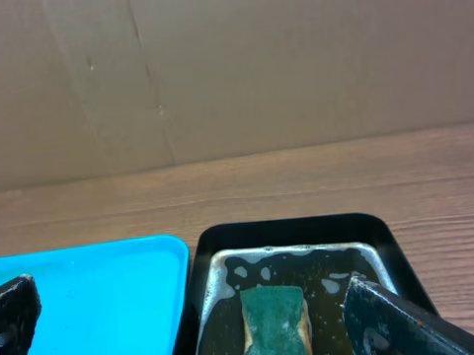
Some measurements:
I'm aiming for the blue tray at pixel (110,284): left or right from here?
left
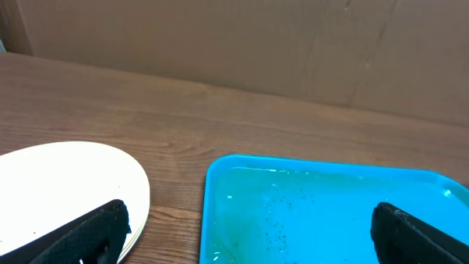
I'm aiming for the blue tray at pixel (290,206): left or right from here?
right
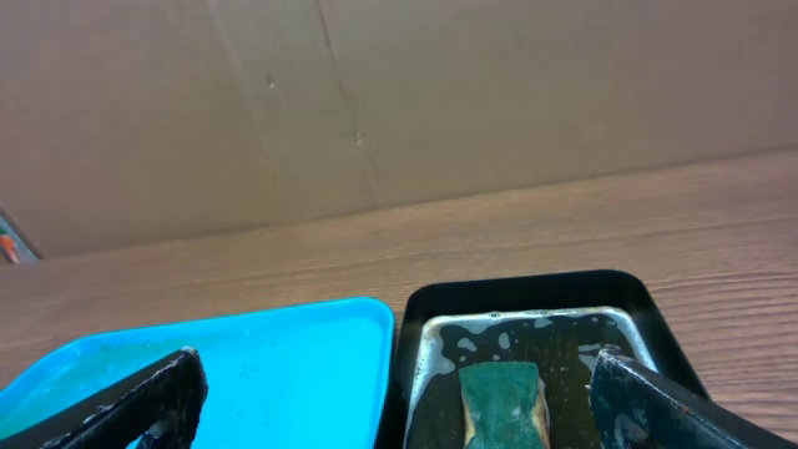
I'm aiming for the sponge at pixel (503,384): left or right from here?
right
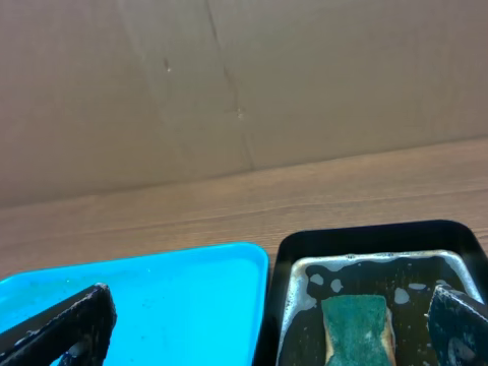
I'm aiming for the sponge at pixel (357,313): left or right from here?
right
